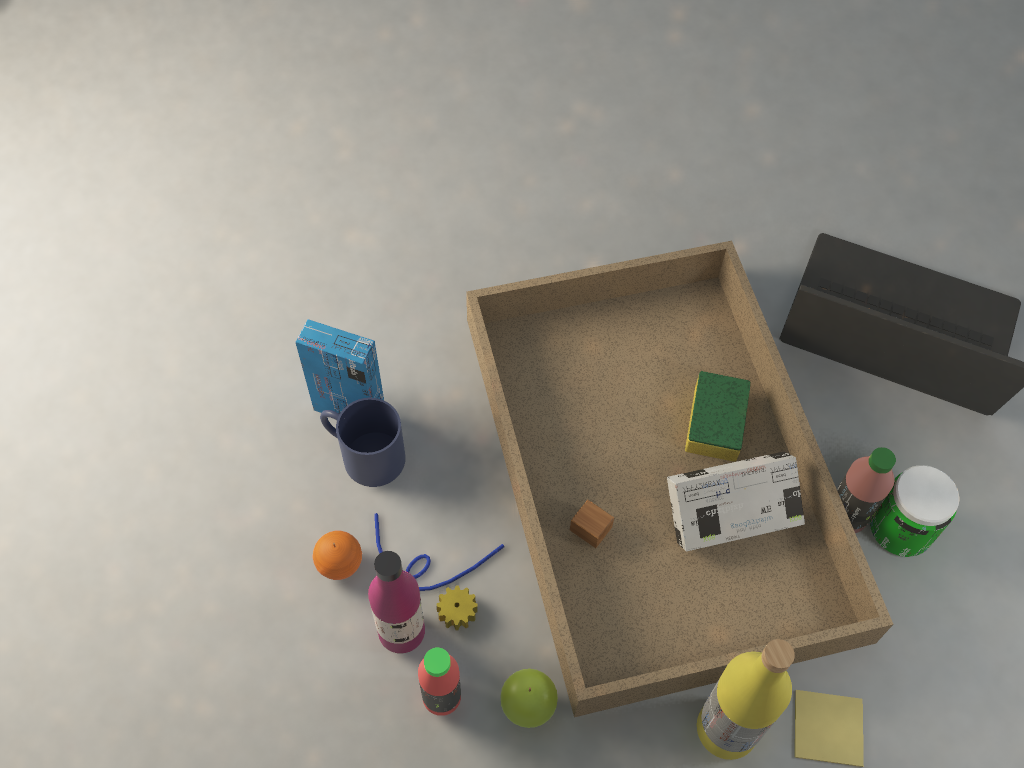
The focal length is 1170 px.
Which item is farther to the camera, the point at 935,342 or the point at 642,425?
the point at 642,425

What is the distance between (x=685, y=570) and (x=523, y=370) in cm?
37.0

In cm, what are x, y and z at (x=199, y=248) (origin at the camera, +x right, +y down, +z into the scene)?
(-47.8, -20.7, 179.2)

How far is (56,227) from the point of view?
71.19 inches

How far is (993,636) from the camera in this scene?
1502 mm

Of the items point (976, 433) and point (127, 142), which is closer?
point (976, 433)

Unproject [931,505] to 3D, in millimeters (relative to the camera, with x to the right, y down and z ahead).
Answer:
(526, 152, 1469)

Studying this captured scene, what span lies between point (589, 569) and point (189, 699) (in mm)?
529

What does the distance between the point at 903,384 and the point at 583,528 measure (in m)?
0.529

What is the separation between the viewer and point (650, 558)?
154.6cm

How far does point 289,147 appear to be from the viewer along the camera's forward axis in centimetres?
189.7

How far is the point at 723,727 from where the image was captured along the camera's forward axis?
1328mm

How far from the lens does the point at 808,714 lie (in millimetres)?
1444

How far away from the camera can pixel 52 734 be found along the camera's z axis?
142.2cm

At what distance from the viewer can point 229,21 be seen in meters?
2.039

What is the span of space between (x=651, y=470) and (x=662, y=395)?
12.1 centimetres

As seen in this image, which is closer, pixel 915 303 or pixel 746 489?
pixel 746 489

